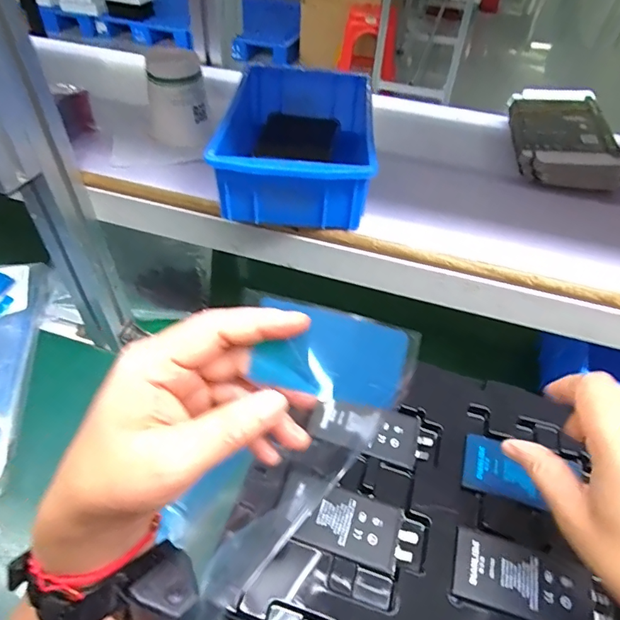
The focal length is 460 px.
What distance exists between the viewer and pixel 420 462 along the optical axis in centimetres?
34.6

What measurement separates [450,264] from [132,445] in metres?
0.284

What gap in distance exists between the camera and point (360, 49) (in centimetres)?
258.2

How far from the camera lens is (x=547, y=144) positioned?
445 mm

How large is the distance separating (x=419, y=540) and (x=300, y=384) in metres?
0.161

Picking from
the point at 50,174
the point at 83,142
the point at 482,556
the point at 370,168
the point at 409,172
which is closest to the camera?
the point at 482,556

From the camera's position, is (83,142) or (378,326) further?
(83,142)

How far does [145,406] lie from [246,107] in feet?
1.277

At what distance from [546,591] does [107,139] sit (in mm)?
528

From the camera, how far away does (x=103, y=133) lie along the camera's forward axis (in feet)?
1.529

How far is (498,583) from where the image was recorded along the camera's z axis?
0.963 feet

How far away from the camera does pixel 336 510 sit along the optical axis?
1.043 ft

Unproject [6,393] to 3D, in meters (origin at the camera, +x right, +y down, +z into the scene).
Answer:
(-0.338, 0.093, 0.514)

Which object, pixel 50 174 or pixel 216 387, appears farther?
pixel 50 174

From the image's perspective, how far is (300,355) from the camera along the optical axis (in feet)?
0.756

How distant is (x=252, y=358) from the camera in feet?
0.734

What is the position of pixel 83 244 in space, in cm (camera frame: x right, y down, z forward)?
(-23.2, -6.7, 47.2)

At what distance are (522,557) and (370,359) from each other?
186 mm

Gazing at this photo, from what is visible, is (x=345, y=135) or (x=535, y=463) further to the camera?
(x=345, y=135)

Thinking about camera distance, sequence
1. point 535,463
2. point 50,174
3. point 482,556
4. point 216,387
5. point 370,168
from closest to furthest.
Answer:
point 216,387 < point 535,463 < point 482,556 < point 370,168 < point 50,174

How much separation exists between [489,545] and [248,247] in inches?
12.32

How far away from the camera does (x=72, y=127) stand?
460mm

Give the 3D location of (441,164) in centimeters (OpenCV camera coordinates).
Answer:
(14.9, -16.6, 52.1)
